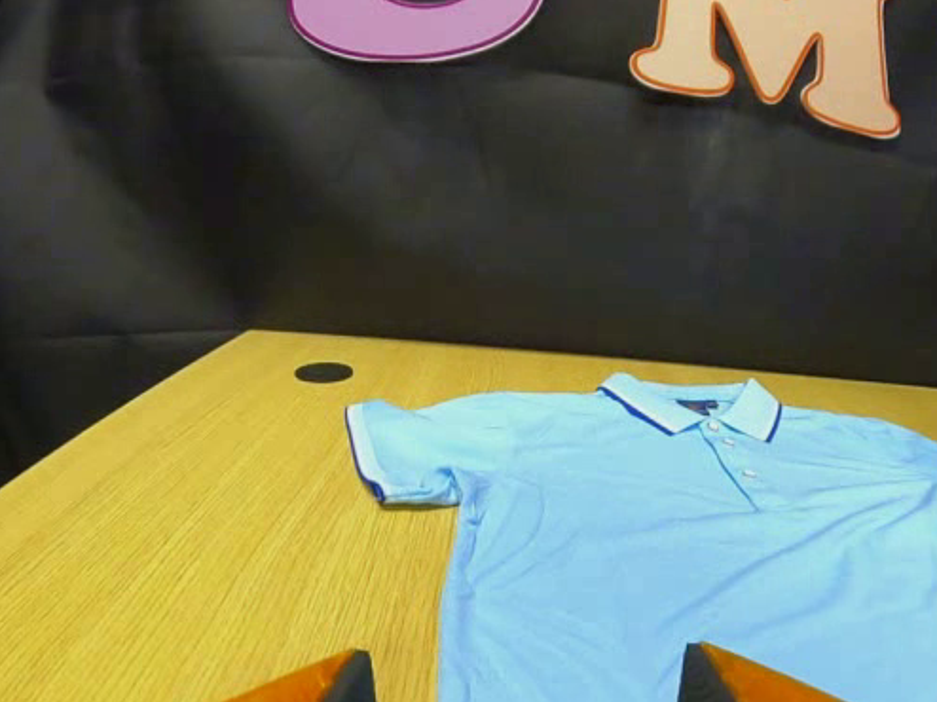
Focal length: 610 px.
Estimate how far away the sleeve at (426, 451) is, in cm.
40.0
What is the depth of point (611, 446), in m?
0.422
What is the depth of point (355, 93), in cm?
50.6
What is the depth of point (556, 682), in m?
0.212
